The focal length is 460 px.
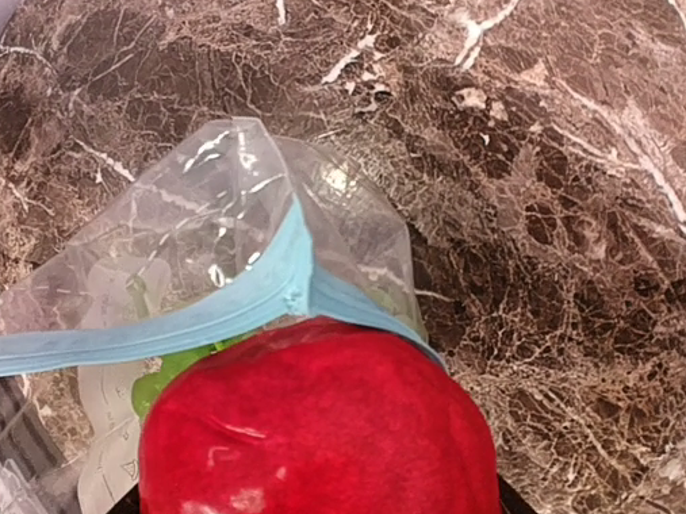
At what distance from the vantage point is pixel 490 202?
20.4cm

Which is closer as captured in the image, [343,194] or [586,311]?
[586,311]

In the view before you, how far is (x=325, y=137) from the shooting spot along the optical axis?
23.4 centimetres

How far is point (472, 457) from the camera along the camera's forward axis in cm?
6.7

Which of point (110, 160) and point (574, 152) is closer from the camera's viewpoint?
point (574, 152)

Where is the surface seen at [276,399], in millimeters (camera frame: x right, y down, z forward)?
(-9, 20, 63)

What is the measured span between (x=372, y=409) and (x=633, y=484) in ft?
0.601

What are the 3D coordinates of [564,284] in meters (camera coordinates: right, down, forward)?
(0.098, 0.012, 0.189)

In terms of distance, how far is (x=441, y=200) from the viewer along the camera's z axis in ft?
0.693

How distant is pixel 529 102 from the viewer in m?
0.204

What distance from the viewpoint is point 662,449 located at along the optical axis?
163 mm

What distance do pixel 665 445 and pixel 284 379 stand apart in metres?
0.195

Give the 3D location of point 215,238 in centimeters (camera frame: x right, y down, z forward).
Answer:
(-6.7, -1.0, 24.0)

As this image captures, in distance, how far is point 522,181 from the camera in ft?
0.659

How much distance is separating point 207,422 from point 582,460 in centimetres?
18.3

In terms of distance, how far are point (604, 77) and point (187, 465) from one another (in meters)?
0.236

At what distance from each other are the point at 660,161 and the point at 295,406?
0.208m

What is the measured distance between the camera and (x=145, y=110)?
27.6 centimetres

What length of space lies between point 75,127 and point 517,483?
1.192 ft

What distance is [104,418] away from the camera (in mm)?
249

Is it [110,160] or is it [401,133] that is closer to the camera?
[401,133]

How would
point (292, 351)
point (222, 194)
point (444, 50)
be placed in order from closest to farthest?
point (292, 351) → point (444, 50) → point (222, 194)

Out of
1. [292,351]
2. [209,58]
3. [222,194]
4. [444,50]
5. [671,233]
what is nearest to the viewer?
[292,351]
